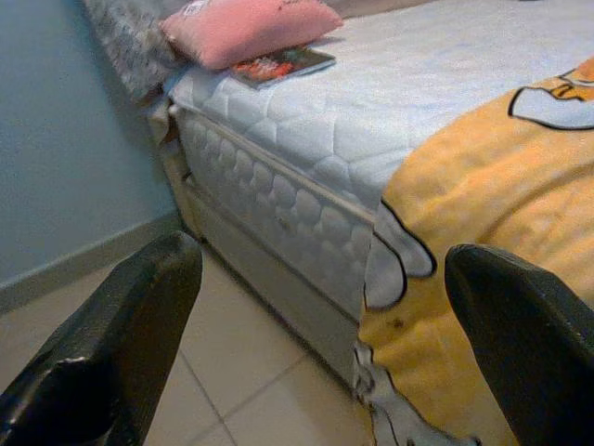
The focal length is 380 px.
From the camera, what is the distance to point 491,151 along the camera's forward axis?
1.283 ft

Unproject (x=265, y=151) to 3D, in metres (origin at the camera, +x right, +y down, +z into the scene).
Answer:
(-0.050, -0.119, 0.655)

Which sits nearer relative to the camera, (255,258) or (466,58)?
(466,58)

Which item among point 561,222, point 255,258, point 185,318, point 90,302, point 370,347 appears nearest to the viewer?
point 90,302

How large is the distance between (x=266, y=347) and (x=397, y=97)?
2.138ft

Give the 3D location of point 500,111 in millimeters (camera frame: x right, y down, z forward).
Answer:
(241, -127, 441)

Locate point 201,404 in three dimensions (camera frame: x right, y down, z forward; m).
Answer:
(-0.206, 0.406, 0.842)

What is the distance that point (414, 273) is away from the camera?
41.3 centimetres

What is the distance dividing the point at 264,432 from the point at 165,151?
0.766 metres

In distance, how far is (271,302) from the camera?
0.921 metres

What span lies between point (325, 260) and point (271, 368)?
1.389ft

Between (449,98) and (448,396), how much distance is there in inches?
15.50

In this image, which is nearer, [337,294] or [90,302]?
[90,302]

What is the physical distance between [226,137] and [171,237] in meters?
0.699

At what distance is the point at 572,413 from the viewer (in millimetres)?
62

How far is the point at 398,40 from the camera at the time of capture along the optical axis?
2.987ft

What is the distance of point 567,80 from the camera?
0.503m

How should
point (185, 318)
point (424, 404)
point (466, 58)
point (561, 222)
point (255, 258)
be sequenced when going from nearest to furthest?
point (185, 318) < point (561, 222) < point (424, 404) < point (466, 58) < point (255, 258)

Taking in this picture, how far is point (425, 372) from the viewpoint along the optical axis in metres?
0.406

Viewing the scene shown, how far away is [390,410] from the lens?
1.543 ft

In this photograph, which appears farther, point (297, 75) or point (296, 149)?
point (297, 75)

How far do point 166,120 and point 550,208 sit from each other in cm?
88.9

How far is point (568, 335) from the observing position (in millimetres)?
62
